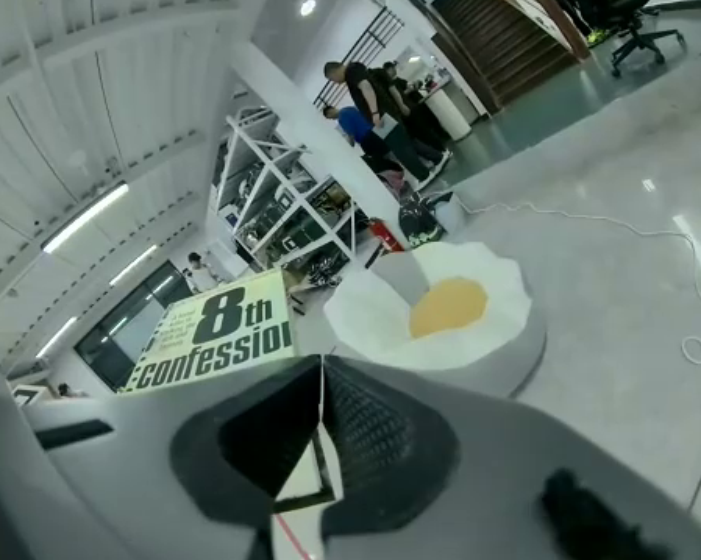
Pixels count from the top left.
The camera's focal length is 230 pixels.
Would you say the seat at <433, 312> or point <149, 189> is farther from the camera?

Point <149, 189> is further away.

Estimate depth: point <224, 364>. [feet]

Its depth is about 0.6 ft.

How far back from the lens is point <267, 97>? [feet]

Roughly 5.9 ft.

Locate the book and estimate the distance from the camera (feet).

<216, 334>, 0.8 ft

